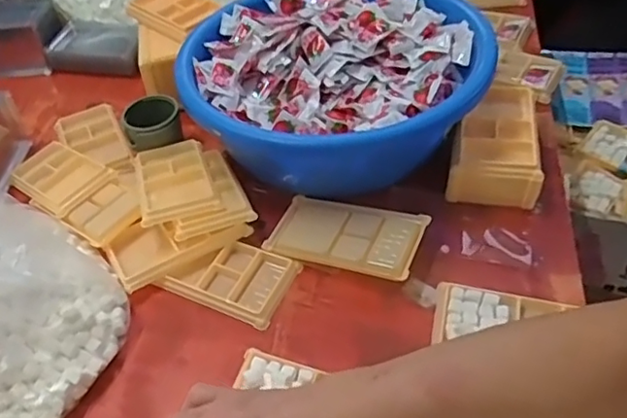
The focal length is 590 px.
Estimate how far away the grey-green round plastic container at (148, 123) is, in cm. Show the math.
Edges: (121, 124), (181, 124)
Physical span ≈ 7.0 cm
Apparent span = 181 − 121 = 60 px
Depth = focal length × physical span ÷ apparent span = 590 × 7.0 ÷ 60 = 68.8 cm
